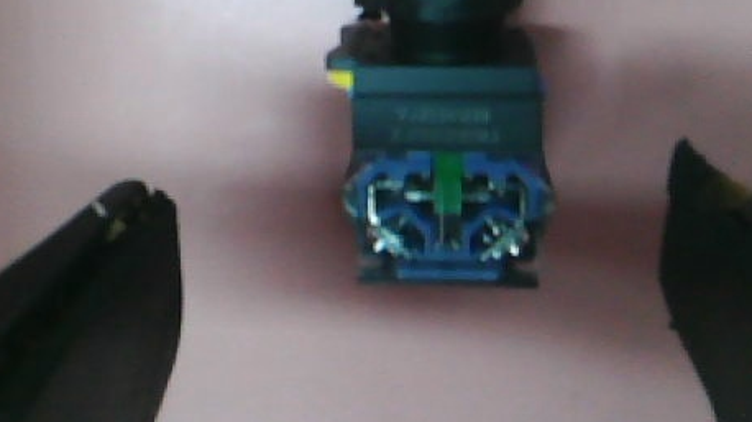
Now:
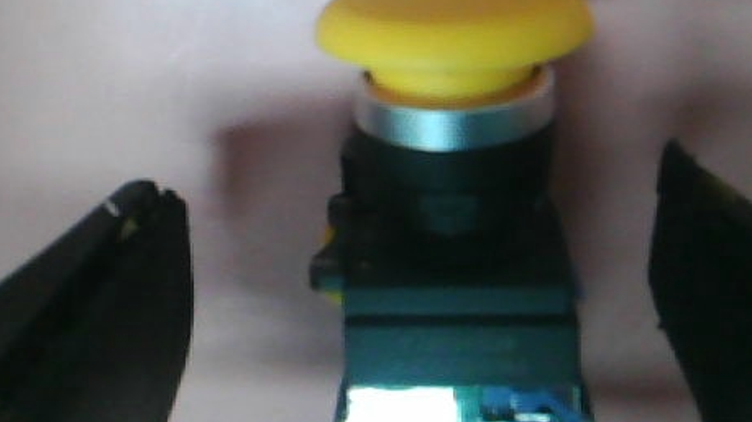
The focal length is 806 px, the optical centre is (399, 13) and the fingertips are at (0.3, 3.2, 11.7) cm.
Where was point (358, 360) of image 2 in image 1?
[362, 126]
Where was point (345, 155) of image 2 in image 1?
out of view
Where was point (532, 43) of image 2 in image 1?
out of view
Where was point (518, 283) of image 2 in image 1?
[493, 66]
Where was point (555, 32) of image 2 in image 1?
out of view
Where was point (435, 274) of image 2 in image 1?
[426, 58]
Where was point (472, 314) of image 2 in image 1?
[455, 92]
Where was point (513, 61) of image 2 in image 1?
out of view
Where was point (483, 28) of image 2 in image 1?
out of view
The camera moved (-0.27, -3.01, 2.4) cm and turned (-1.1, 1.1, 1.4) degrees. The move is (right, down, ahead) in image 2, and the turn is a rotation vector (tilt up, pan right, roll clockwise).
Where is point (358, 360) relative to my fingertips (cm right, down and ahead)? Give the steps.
In image 1: (362, 126)
Lens distortion: small
With the camera's turn undone = (362, 126) rotated by (1.1, -1.1, -1.4) degrees = (349, 111)
Shift in y = 111 - 360 = -249 px
Pixels from centre = 111 - 13 = 98 px
Depth = (focal length × move down - pixels from centre × move ahead) / shift = (806 × (-3.01) - 98 × 2.4) / (-249) = (-2426.06 - 235.2) / (-249) = -2661.26 / (-249) = 10.7 cm
Right of the camera = (x - centre x) × depth / focal length = (358 - 399) × 10.7 / 806 = -0.5 cm
Down from the camera = (y - centre y) × depth / focal length = (360 - 13) × 10.7 / 806 = 4.6 cm
Offset = (right, down, depth) - fingertips = (-0.5, 4.6, 10.7) - (0.3, 3.2, 11.7) = (-0.8, 1.4, -1.0) cm
Between the fingers? yes
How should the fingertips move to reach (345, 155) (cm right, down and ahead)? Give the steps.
In image 1: out of view, so can't triangulate
Depth ≈ 11.8 cm
Right of the camera = (x - centre x) × depth / focal length = (345 - 399) × 11.8 / 806 = -0.8 cm
Down from the camera = (y - centre y) × depth / focal length = (155 - 13) × 11.8 / 806 = 2.1 cm
Offset = (right, down, depth) - fingertips = (-0.8, 2.1, 11.8) - (0.3, 3.2, 11.7) = (-1.1, -1.1, 0.1) cm
Between the fingers? maybe
